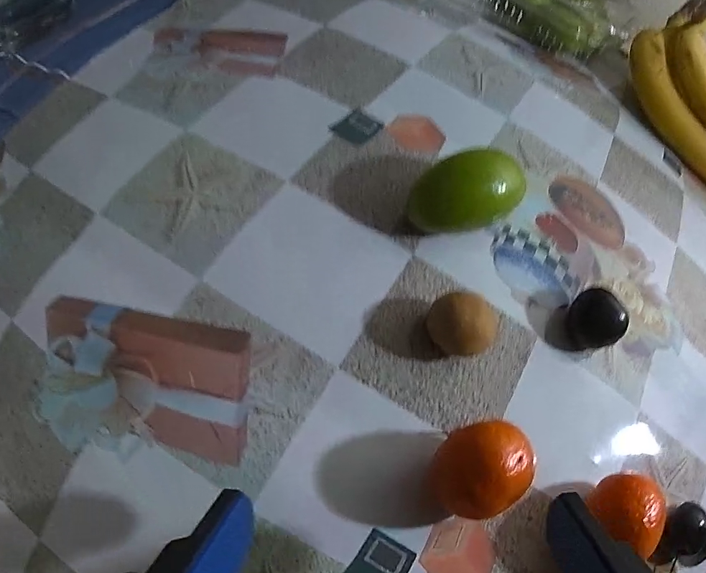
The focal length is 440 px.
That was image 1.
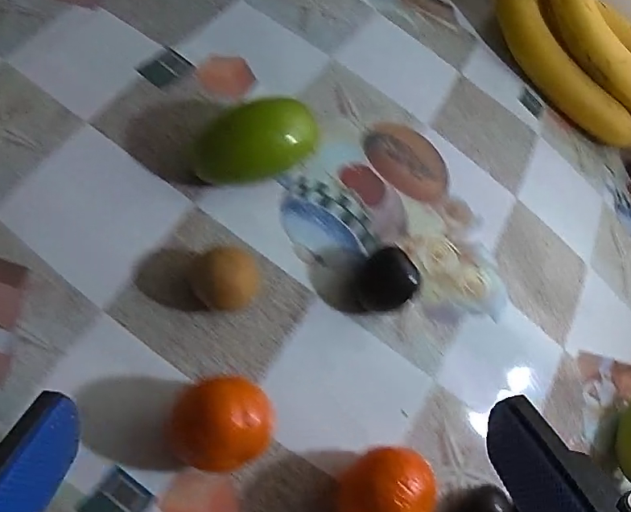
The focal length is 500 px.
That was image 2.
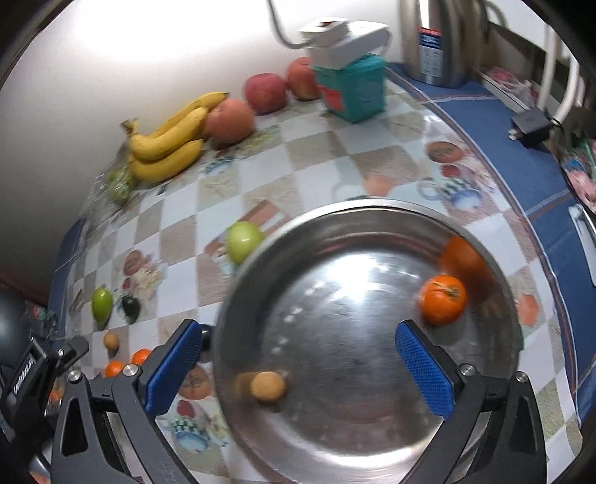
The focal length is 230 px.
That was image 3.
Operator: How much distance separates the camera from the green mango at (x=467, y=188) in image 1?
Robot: 17.7 centimeters
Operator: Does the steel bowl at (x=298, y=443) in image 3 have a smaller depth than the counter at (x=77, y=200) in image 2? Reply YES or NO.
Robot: YES
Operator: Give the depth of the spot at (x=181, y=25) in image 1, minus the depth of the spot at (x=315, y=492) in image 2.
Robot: 7.0 centimeters
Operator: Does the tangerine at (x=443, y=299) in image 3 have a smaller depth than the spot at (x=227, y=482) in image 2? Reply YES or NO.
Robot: YES
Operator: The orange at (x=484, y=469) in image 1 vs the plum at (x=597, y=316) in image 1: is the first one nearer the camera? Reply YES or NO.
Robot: YES
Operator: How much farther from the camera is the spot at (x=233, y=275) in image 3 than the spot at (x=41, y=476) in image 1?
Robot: 9.4 centimeters
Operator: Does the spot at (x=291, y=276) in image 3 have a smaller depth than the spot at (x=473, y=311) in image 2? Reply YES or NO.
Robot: YES
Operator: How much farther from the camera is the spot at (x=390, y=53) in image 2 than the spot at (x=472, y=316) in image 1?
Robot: 12.8 centimeters
